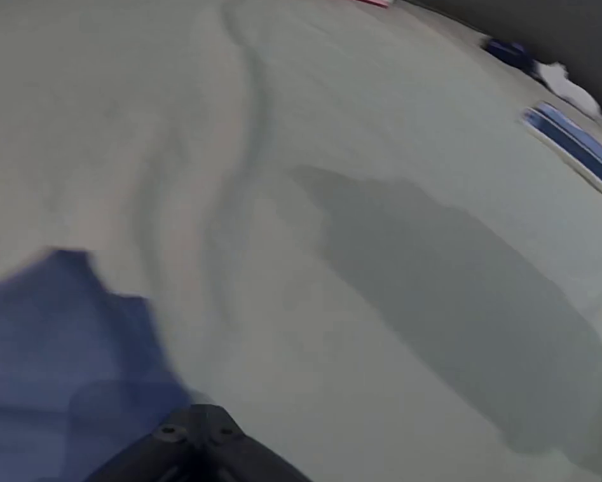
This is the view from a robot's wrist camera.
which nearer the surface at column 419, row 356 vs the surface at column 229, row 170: surface at column 419, row 356
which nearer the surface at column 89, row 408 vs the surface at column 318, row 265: surface at column 89, row 408
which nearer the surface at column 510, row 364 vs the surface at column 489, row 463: surface at column 489, row 463
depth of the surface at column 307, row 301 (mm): 168
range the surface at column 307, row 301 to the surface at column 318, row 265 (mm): 22
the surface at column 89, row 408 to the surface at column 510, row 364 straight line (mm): 204
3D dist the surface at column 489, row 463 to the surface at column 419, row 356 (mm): 64
